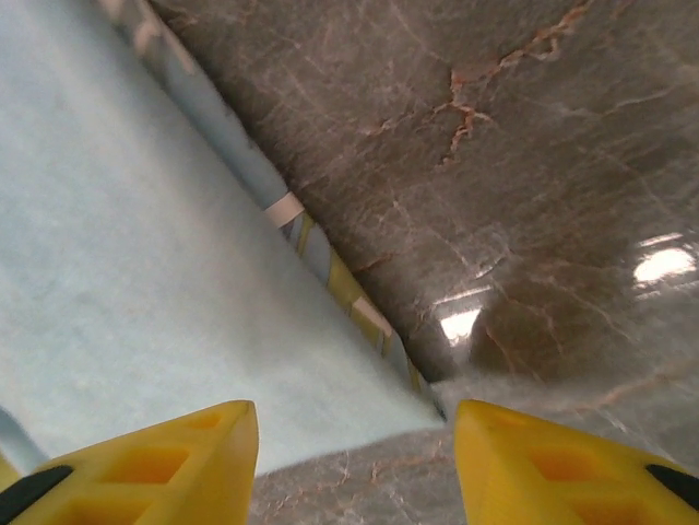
What distance separates pixel 452,201 from the camera? No need to be exact.
Answer: 8 cm
Find the distance between pixel 654,154 and the camera. No need to be exact.
Answer: 7 cm
how much further is pixel 78,423 than pixel 310,230 from the cam
No need to be exact.
Answer: 6 cm
Find the depth of pixel 258,174. No need to be exact.
Answer: 9 cm
